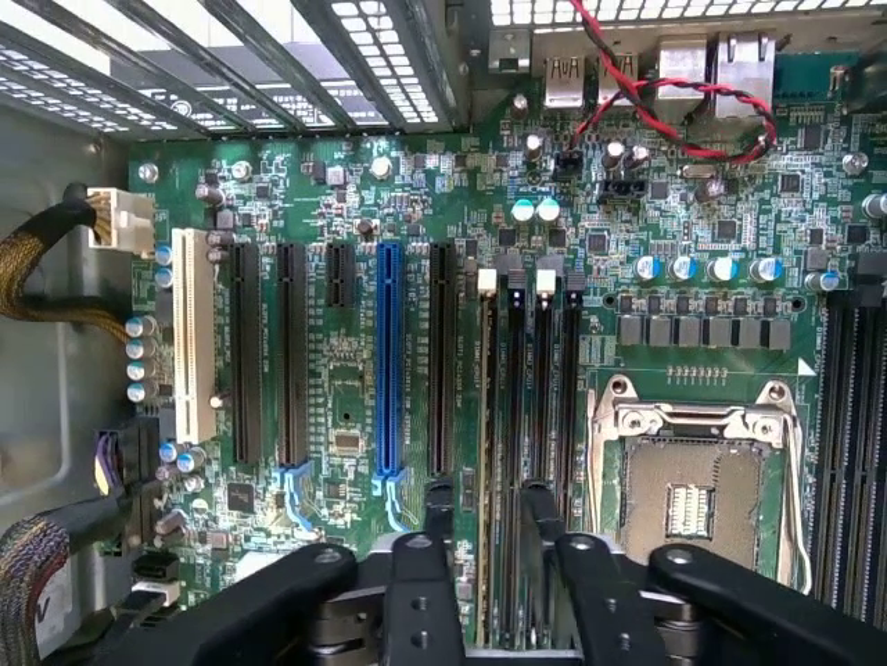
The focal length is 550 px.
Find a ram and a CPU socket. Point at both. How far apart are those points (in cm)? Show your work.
Ram: pixel (489, 443), depth: about 21.5 cm
CPU socket: pixel (688, 501), depth: about 20.6 cm
Gap in the image plane: about 7.8 cm
Depth gap = 21.5 - 20.6 = 0.9 cm
Straight-line distance = sqrt(gap in the image plane^2 + depth gap^2) = sqrt(7.8^2 + 0.9^2) = 7.9 cm
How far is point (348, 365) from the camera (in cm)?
22.3
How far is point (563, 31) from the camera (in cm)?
16.8
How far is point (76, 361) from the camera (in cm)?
21.4
